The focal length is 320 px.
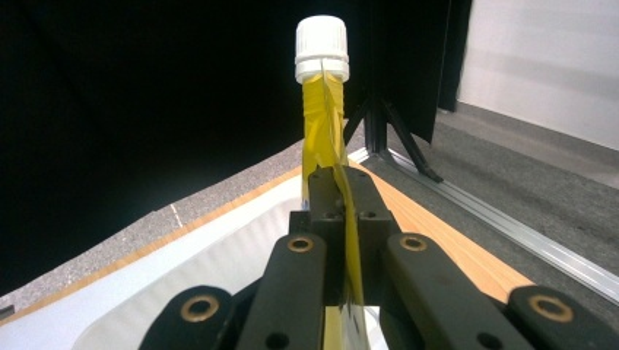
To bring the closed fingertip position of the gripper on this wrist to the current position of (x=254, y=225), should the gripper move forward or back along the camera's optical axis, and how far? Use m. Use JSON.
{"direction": "forward", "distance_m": 0.208}

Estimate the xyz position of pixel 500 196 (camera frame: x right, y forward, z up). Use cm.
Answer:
(75.0, 123.9, -8.5)

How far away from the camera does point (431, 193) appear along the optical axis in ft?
4.300

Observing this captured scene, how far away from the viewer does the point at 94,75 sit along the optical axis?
0.927 meters

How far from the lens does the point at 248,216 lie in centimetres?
45.6

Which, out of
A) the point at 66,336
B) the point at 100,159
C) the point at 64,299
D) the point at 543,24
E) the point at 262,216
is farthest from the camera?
the point at 543,24

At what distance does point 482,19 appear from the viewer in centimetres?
138.1

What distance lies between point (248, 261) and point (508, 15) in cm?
150.4

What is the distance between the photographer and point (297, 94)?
136.9cm

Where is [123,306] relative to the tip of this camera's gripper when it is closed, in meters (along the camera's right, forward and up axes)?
(-0.165, 0.153, -0.105)

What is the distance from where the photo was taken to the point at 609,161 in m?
1.250

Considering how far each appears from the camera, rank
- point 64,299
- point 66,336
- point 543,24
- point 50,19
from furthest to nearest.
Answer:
point 543,24 > point 50,19 > point 64,299 > point 66,336

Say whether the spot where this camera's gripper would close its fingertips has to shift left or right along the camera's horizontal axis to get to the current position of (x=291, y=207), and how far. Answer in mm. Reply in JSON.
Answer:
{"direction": "left", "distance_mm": 28}

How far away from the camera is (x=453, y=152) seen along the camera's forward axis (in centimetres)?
148.5

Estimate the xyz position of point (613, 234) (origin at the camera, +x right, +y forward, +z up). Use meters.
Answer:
(1.001, 1.037, -0.196)

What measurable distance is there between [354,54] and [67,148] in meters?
1.092

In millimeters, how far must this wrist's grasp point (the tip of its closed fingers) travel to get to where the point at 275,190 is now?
387

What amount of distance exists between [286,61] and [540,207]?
1.105 metres

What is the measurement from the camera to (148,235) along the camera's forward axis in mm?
1370

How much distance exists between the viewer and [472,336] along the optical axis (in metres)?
0.047

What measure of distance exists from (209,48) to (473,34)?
1172 mm

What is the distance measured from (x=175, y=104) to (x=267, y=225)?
92.8 cm

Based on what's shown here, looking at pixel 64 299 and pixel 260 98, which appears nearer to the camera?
pixel 64 299

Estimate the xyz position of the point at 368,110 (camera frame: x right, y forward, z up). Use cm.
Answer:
(27.1, 144.0, 29.2)

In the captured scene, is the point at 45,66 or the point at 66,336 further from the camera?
the point at 45,66

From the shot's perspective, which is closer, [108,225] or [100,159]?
[100,159]

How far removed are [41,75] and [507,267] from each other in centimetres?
114.4
